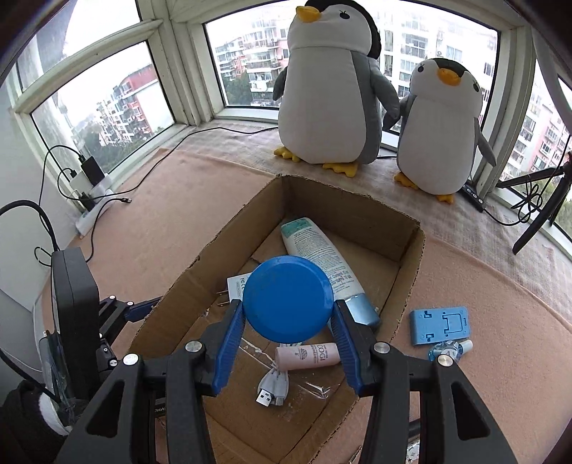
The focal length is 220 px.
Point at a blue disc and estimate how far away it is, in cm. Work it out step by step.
Position in the image: (289, 295)
Endpoints: (243, 299), (333, 299)
Apparent span = 333 - 243 = 90 px
True span ≈ 4.7 cm
Distance from the camera = focal length · true span / apparent span = 220 · 4.7 / 90 = 11.5 cm
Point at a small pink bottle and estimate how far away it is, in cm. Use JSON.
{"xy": [306, 356], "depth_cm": 15.8}
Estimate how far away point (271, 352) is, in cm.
18.8
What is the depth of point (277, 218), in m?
0.265
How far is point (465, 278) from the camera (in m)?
0.202
